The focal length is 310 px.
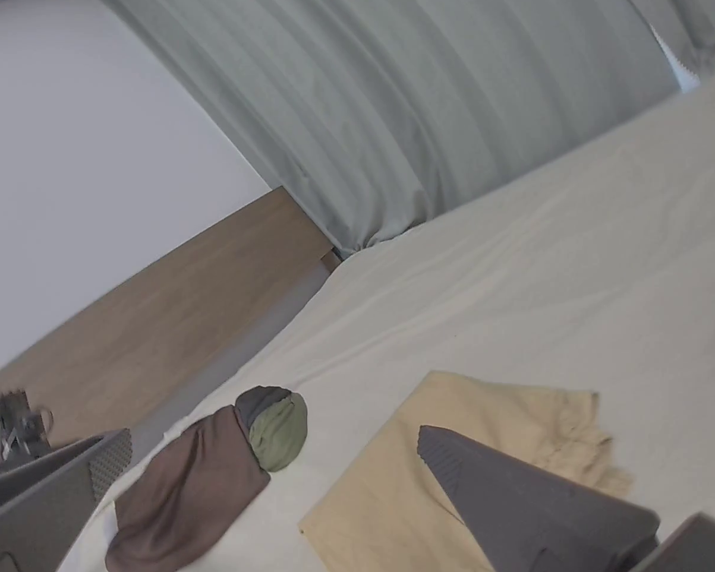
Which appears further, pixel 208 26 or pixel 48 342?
pixel 208 26

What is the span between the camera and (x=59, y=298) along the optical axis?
68.7cm

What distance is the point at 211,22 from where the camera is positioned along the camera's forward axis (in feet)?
3.241

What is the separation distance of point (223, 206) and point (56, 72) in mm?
1095

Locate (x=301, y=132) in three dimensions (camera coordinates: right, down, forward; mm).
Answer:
(-212, -653, 1211)

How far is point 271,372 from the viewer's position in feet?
2.546

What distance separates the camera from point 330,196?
133.6cm

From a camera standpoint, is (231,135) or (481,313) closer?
(481,313)

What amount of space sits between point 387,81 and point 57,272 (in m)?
1.318

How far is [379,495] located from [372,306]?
0.545 metres

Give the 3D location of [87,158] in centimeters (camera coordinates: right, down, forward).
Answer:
(-102.4, -51.5, 84.4)

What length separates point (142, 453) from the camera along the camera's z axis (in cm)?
71.9

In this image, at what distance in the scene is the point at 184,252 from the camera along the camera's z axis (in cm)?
100.2

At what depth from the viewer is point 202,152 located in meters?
1.215

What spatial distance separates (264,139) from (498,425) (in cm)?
139.1

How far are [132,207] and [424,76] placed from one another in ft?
3.745

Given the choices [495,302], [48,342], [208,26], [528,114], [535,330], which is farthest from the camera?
[208,26]

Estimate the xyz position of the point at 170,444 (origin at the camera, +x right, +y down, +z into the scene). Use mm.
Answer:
(-360, 332, 507)

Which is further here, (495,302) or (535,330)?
(495,302)

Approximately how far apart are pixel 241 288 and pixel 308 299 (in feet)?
1.030

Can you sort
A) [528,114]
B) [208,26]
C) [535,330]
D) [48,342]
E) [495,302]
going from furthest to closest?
[208,26]
[528,114]
[48,342]
[495,302]
[535,330]

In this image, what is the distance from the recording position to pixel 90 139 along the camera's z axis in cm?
86.3

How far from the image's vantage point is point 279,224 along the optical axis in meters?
1.322
